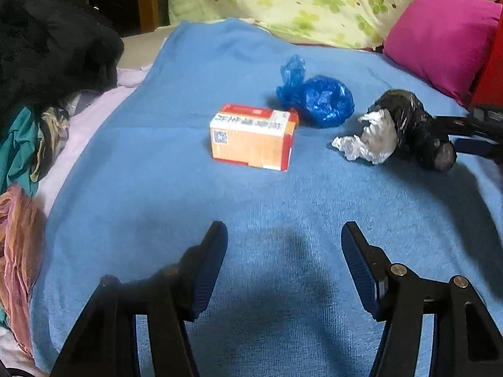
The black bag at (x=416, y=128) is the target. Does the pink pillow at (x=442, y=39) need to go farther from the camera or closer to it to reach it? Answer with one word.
closer
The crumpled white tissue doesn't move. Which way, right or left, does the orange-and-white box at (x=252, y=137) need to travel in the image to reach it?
right
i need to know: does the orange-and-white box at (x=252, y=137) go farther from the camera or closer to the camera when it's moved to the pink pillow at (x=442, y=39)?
farther
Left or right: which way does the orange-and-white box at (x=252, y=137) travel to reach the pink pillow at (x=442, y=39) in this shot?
right
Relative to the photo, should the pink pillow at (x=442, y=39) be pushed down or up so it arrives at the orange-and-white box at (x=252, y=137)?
down
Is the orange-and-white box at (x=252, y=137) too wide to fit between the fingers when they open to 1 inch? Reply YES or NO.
YES
